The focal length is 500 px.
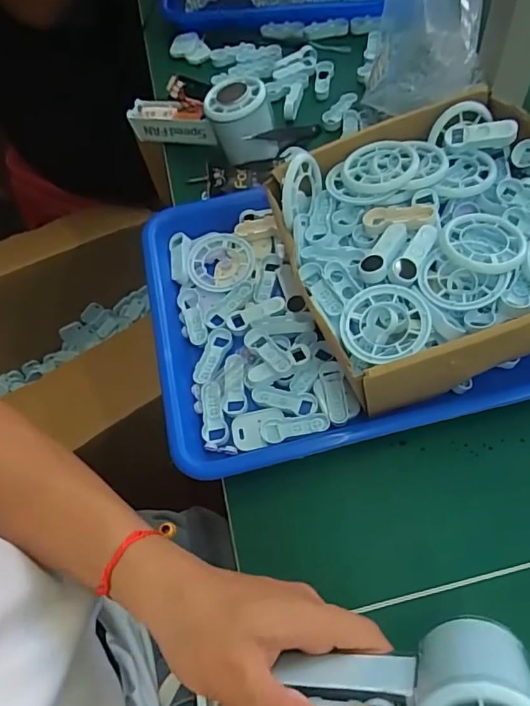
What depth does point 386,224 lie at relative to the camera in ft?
1.19

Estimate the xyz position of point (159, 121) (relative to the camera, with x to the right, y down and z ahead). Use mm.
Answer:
(-102, -225, 534)

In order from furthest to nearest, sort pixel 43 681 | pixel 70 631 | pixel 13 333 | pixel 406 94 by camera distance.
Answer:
pixel 13 333 > pixel 406 94 > pixel 70 631 > pixel 43 681

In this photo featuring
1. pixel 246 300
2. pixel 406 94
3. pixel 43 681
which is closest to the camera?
pixel 43 681

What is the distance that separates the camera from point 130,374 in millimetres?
652

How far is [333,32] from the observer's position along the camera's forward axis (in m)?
0.60

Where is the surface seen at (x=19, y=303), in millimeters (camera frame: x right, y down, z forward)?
(-384, -73, 845)

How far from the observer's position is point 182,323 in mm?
427

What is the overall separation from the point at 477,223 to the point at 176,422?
0.25m

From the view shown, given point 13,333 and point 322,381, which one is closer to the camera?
point 322,381

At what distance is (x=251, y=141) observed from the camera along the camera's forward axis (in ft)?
1.57

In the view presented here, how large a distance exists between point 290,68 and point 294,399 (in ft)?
1.27

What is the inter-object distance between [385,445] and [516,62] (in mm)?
375

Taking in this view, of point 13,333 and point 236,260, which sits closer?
point 236,260

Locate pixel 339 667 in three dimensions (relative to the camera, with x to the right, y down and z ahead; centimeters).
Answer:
(3.5, 14.9, 22.0)

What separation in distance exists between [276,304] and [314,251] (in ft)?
0.20

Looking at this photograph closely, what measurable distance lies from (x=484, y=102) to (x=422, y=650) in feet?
1.24

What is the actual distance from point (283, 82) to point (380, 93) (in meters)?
0.14

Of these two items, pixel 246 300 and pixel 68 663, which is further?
pixel 246 300

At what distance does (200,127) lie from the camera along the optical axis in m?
0.51

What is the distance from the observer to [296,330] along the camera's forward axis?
1.301 feet

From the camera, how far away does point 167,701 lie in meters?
0.33

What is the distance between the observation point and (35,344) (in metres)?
0.90
